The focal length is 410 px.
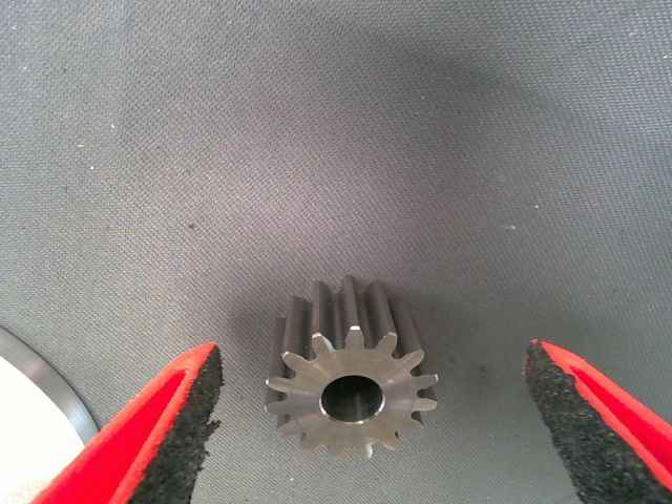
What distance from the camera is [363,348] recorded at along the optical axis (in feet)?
0.296

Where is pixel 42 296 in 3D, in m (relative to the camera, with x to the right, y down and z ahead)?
(-0.081, 0.010, 0.109)

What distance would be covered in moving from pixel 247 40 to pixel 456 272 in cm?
7.7

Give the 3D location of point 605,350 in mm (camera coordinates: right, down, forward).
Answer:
(84, 28, 126)

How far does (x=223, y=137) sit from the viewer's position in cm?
9.5

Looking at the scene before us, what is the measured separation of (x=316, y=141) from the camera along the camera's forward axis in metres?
0.096

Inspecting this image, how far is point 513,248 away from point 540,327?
0.029 m

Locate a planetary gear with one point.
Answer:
(352, 380)

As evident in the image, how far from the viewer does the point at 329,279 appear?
0.111m

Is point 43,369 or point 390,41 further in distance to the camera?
point 43,369

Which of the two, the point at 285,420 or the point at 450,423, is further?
the point at 450,423

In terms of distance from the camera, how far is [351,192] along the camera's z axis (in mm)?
102

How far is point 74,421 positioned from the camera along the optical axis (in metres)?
0.121

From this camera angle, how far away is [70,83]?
89 mm

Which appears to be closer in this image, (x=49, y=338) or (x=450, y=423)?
(x=49, y=338)

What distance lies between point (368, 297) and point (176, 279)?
0.052 meters

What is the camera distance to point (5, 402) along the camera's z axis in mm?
116

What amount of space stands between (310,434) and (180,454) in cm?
3.6
